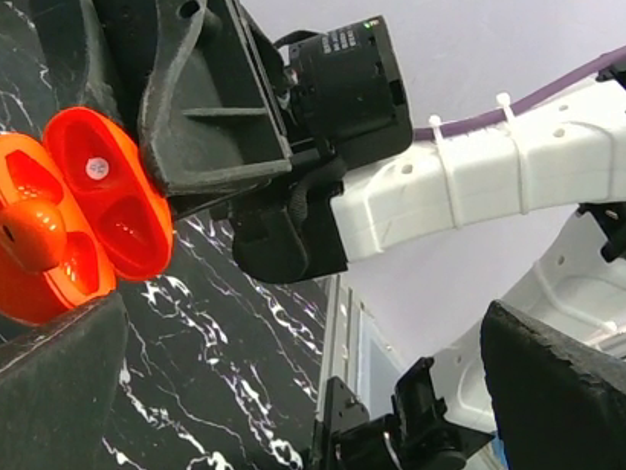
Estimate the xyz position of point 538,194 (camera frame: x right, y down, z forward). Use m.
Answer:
(0.130, -0.023, 0.347)

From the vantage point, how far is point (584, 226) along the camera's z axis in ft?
1.32

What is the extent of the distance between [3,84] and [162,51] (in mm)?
316

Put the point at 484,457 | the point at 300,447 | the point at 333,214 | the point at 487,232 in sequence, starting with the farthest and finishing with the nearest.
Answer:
the point at 484,457 > the point at 487,232 > the point at 300,447 > the point at 333,214

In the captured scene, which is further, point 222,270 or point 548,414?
point 222,270

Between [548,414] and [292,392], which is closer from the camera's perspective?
[548,414]

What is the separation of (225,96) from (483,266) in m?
0.63

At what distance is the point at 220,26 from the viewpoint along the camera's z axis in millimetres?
224

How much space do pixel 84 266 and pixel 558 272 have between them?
34.9 cm

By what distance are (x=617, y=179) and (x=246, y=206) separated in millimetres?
210

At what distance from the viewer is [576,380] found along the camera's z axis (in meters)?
0.09

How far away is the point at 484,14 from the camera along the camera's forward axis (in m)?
0.62

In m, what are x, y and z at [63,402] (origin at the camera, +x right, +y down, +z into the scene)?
(-0.048, 0.032, 0.113)

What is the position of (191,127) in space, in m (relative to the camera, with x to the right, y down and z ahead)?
(-0.038, -0.033, 0.185)

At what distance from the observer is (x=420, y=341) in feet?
2.83

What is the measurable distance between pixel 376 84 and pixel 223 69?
0.332ft

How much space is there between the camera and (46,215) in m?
0.13

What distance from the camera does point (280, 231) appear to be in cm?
33.1

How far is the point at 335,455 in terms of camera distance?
0.56m

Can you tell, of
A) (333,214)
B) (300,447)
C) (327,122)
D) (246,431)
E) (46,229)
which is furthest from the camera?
(300,447)

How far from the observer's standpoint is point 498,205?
351 mm

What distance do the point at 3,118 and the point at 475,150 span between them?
0.33 m

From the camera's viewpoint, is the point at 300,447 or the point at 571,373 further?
the point at 300,447
